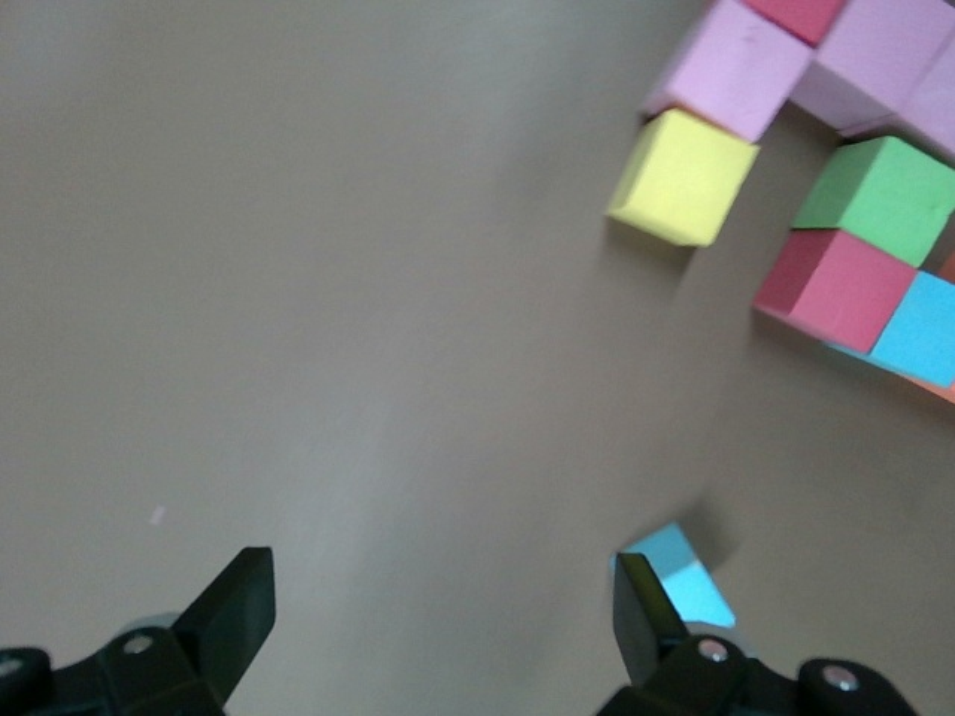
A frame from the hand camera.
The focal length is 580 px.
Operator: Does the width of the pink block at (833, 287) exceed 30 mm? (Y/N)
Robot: Y
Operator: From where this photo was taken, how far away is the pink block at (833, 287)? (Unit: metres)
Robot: Approx. 0.367 m
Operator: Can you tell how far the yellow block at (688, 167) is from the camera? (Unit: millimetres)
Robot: Approx. 354 mm
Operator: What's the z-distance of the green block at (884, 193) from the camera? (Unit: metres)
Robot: Approx. 0.353 m
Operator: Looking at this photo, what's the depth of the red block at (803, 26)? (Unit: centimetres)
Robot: Approx. 33.6 cm
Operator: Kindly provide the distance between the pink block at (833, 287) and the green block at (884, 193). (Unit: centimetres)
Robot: Approx. 6.2 cm
